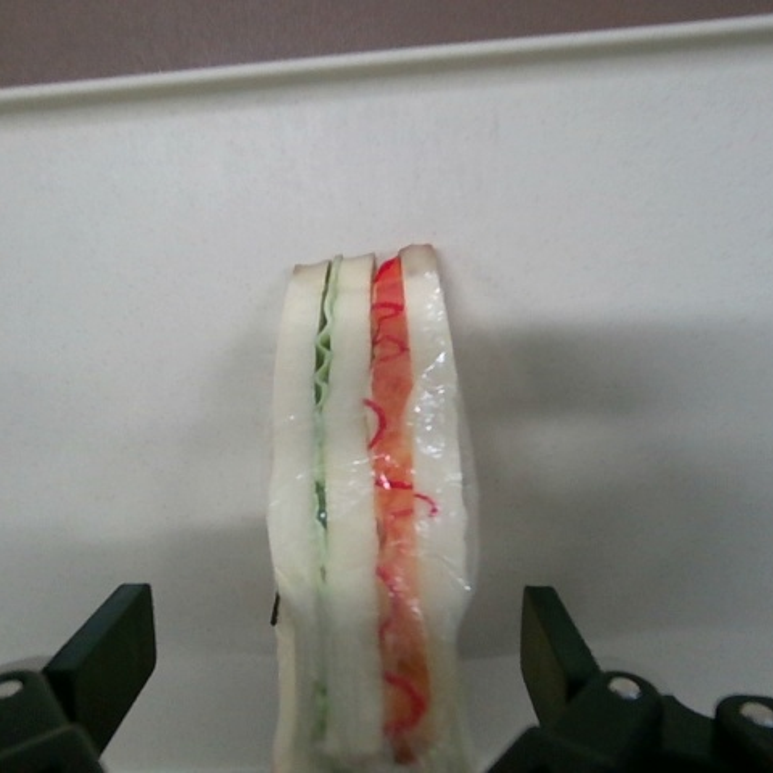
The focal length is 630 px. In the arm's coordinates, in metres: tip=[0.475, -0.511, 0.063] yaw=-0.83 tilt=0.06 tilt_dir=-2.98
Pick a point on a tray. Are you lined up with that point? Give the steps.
Tray: at (673, 322)
Spot straight below the gripper: (342, 594)
Error right in the image ≈ 0.104 m
Error up in the image ≈ 0.065 m
Image right, in the arm's axes = (cos(yaw), sin(yaw)) = (cos(-0.83), sin(-0.83)) = (0.675, -0.738)
Image up, in the arm's axes = (-sin(yaw), cos(yaw)) = (0.738, 0.675)
Move = error right × image right + error up × image up = 0.104 × (0.675, -0.738) + 0.065 × (0.738, 0.675) = (0.118, -0.033) m
Target = tip + move = (0.475, -0.511) + (0.118, -0.033) = (0.593, -0.544) m
Distance to move = √(0.118² + (-0.033)²) = 0.123 m
Lined up (within 0.02 m)? 0.123 ≥ 0.02, so no
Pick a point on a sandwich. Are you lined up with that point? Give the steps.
Sandwich: at (372, 517)
Spot straight below the gripper: (342, 594)
Error right in the image ≈ 0.010 m
Error up in the image ≈ 0.032 m
Image right, in the arm's axes = (cos(yaw), sin(yaw)) = (cos(-0.83), sin(-0.83)) = (0.675, -0.738)
Image up, in the arm's axes = (-sin(yaw), cos(yaw)) = (0.738, 0.675)
Move = error right × image right + error up × image up = 0.010 × (0.675, -0.738) + 0.032 × (0.738, 0.675) = (0.030, 0.014) m
Target = tip + move = (0.475, -0.511) + (0.030, 0.014) = (0.505, -0.497) m
Distance to move = √(0.030² + 0.014²) = 0.033 m
Lined up (within 0.02 m)? 0.033 ≥ 0.02, so no
